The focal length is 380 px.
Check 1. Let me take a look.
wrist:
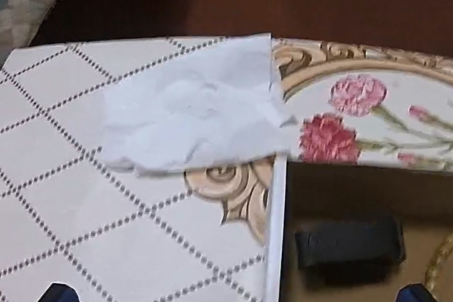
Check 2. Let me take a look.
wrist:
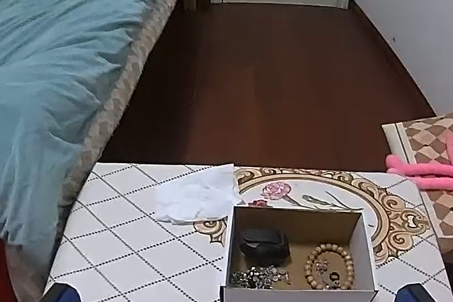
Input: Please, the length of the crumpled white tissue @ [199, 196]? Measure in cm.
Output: 13.3 cm
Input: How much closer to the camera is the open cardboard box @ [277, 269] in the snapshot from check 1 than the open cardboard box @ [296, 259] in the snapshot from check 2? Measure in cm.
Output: 36.2 cm
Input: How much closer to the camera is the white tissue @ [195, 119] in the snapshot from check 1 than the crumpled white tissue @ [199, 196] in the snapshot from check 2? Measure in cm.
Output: 33.0 cm
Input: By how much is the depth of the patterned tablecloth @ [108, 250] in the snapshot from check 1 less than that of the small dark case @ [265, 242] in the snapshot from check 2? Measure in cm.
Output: 24.9 cm
